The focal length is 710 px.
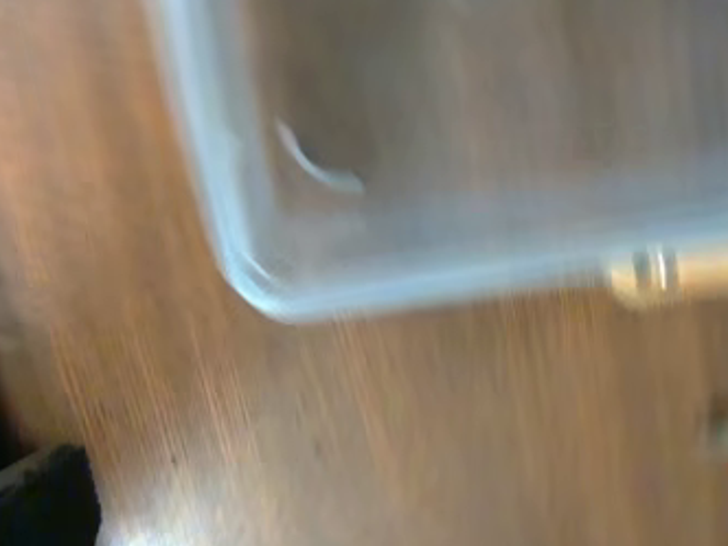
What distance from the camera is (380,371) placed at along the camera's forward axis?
326 millimetres

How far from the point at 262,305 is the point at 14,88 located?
4.98 inches

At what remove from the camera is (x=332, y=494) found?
13.38 inches

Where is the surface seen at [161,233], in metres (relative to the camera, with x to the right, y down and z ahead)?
(-0.082, -0.016, 0.300)

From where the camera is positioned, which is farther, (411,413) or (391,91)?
(411,413)

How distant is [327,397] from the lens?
327mm

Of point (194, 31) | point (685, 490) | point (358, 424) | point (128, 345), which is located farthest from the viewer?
point (685, 490)

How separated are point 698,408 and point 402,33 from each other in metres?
0.24

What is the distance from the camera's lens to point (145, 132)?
0.29 meters

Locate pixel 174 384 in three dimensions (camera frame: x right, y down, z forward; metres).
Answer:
(-0.080, 0.047, 0.318)

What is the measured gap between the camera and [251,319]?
12.34 inches

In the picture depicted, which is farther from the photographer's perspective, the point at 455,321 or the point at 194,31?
the point at 455,321

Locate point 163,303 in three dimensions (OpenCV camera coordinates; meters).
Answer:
(-0.082, 0.012, 0.308)

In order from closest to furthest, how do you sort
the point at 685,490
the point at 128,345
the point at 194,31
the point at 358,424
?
the point at 194,31 → the point at 128,345 → the point at 358,424 → the point at 685,490

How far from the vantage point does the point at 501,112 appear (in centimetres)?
30.0

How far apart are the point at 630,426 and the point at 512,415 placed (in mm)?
63

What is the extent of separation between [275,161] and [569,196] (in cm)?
13.0

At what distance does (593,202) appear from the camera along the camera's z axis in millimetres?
315

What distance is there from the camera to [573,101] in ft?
0.99

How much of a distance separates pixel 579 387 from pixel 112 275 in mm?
216

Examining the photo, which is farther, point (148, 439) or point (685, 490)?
point (685, 490)

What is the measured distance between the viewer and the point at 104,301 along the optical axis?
1.000 feet

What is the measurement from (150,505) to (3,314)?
0.341ft
